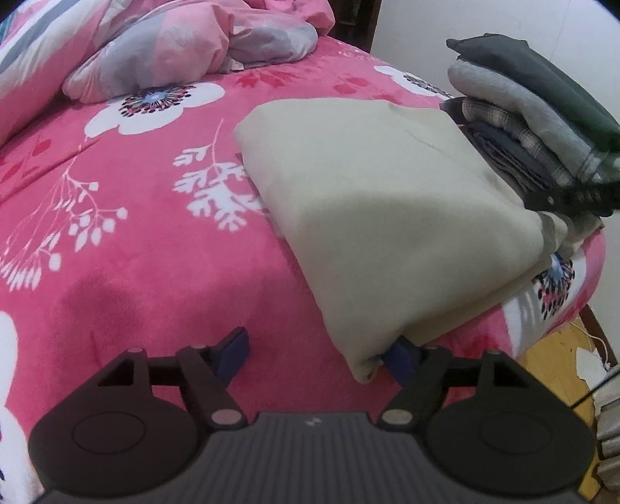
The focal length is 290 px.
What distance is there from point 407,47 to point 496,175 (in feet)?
4.614

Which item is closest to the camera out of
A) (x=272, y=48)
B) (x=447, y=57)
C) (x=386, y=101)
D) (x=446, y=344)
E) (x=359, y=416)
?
(x=359, y=416)

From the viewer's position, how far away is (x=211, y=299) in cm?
17.4

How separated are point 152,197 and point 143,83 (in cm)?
32.9

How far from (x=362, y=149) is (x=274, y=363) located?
159mm

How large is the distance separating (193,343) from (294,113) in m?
0.199

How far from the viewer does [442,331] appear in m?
0.165

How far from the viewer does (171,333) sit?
0.517 feet

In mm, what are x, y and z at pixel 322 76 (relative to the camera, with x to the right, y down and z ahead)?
(21, -362, 461)

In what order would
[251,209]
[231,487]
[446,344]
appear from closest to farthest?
[231,487], [446,344], [251,209]

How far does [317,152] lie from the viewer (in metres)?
0.194

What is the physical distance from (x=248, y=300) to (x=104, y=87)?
509 millimetres

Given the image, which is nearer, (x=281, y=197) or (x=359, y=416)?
(x=359, y=416)

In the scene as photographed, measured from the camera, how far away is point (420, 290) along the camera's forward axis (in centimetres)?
14.6

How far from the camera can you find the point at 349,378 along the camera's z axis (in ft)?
0.510

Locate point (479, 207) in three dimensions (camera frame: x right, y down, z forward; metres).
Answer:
(0.107, -0.038, 0.159)

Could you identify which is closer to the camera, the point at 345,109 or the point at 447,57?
the point at 345,109

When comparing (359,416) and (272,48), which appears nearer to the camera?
(359,416)

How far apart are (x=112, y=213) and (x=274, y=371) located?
0.650ft

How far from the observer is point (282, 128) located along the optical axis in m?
0.212

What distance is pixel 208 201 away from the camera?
0.742 feet

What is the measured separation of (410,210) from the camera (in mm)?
159

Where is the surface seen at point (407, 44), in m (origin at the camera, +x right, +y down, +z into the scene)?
(0.495, -1.147, 1.091)
